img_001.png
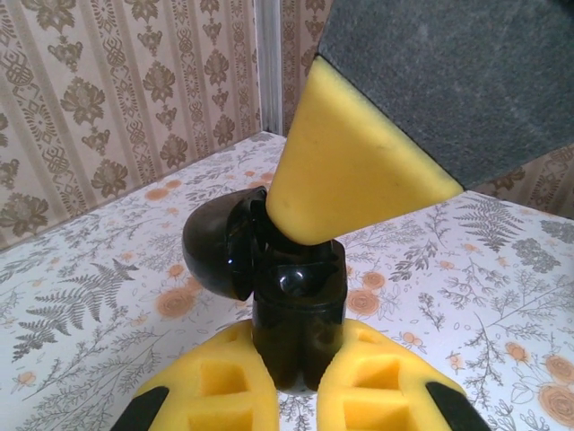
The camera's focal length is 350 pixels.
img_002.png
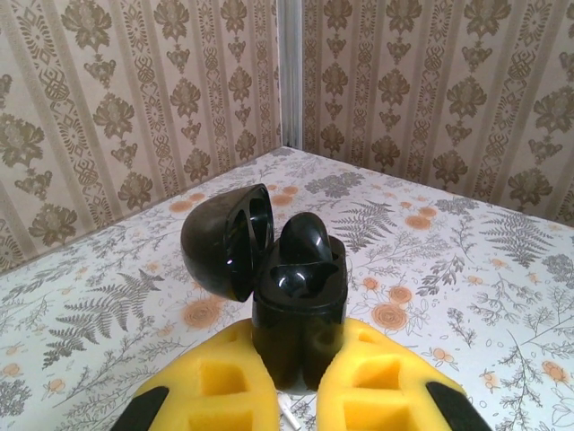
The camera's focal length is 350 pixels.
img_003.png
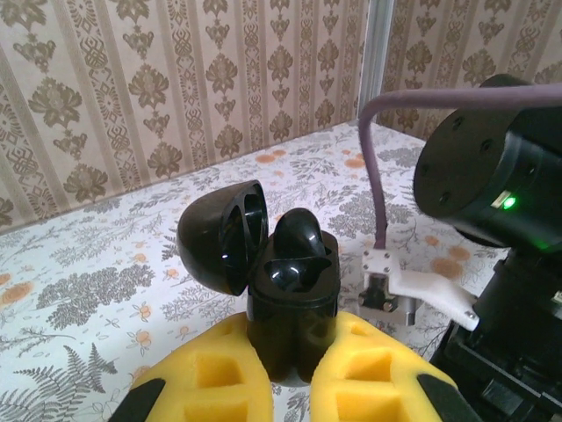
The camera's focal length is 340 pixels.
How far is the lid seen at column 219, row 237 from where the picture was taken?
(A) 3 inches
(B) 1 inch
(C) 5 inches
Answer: A
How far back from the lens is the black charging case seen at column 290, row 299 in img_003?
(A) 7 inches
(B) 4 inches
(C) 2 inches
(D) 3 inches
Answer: D
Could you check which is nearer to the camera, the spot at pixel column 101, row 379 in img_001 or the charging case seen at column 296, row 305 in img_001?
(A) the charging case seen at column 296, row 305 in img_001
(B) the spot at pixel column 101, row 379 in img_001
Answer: A
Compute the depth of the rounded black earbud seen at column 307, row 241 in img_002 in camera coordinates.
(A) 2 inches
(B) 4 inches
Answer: B
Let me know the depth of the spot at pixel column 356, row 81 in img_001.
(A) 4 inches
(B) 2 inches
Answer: B
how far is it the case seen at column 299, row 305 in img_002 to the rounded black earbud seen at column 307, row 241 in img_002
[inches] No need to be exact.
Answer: 1 inch
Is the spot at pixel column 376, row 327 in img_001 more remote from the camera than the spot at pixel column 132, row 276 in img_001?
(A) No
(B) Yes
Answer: A
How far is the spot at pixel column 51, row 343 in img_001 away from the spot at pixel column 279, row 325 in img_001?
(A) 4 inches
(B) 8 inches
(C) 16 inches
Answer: C
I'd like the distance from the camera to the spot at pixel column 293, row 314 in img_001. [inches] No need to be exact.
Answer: 3 inches
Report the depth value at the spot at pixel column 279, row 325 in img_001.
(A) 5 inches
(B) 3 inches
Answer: B
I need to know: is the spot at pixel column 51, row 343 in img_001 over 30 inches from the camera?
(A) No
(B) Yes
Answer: A
